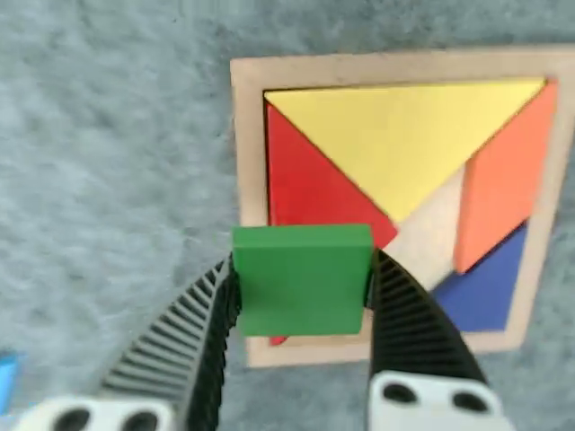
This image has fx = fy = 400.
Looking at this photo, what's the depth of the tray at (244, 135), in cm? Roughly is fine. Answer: 14
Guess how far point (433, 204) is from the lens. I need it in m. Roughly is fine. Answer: 0.16
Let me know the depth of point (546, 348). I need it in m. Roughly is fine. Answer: 0.19
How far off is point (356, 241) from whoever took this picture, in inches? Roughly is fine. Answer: 4
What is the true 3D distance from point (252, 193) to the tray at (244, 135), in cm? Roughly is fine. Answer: 2
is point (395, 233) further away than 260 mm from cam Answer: nope
